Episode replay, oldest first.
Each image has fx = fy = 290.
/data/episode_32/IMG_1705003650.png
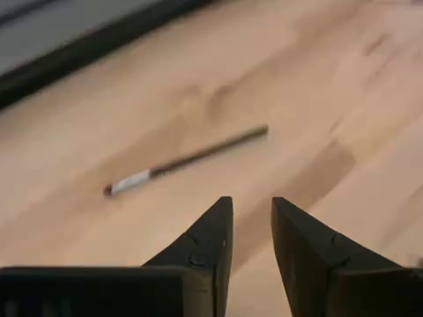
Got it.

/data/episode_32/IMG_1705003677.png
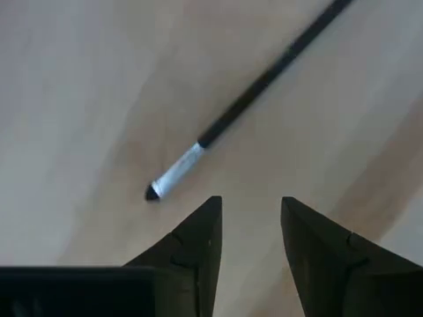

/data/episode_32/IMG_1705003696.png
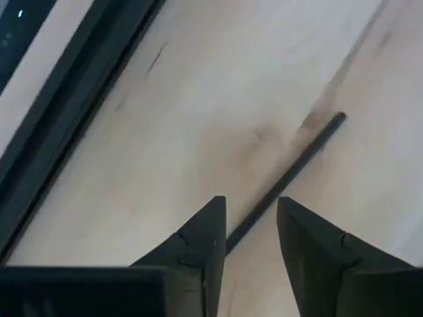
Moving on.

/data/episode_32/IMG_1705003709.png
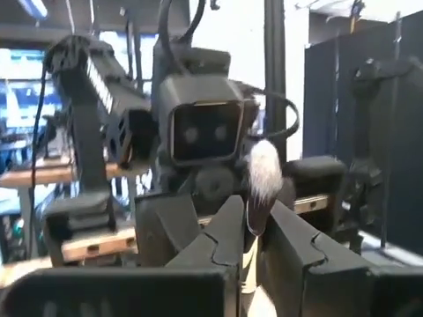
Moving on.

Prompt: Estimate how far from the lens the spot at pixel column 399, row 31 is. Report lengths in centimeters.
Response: 198.8 cm

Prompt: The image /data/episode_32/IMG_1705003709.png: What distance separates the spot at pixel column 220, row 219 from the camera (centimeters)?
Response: 8.4 cm

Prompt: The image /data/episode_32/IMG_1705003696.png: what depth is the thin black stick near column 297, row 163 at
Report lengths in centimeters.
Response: 15.1 cm

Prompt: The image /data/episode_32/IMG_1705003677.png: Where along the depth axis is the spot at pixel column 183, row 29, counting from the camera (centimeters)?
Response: 11.7 cm

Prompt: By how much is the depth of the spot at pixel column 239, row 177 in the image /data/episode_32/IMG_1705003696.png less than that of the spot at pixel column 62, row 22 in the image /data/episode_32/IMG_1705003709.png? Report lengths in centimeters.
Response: 367.7 cm

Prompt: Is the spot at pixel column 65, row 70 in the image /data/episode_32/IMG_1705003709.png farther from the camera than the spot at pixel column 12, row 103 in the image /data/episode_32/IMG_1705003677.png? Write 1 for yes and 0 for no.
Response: 1

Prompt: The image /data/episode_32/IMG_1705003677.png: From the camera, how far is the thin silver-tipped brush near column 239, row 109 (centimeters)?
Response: 12.2 cm

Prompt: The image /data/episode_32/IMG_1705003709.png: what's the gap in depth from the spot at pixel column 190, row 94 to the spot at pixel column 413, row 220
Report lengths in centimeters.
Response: 180.3 cm

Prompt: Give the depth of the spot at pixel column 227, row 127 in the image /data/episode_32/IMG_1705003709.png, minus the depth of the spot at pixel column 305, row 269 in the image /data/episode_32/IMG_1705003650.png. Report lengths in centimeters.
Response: 10.8 cm

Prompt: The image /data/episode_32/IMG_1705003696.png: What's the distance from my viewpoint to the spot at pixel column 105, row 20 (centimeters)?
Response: 14.1 cm

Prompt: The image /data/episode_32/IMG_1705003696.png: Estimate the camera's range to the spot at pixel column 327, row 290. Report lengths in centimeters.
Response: 6.4 cm

